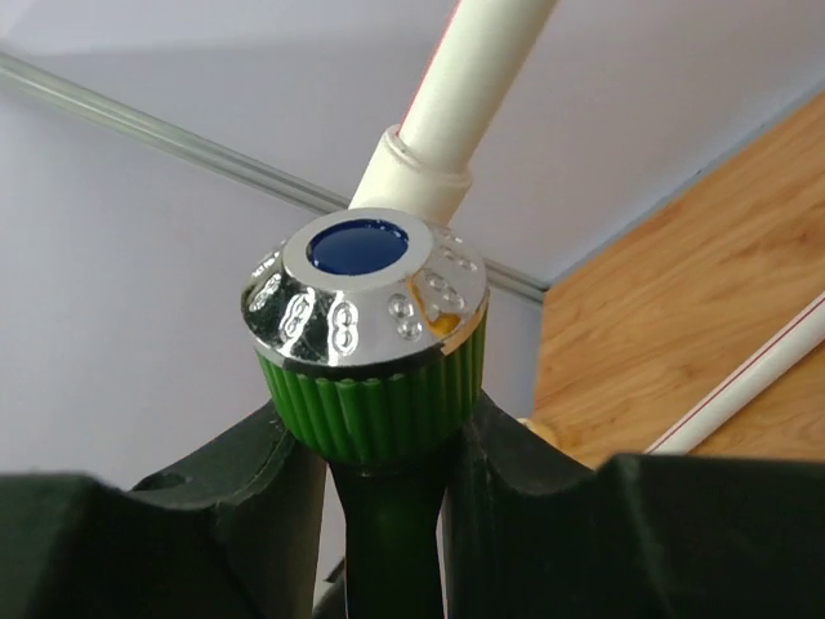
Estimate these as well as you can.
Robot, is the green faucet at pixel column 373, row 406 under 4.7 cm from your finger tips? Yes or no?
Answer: No.
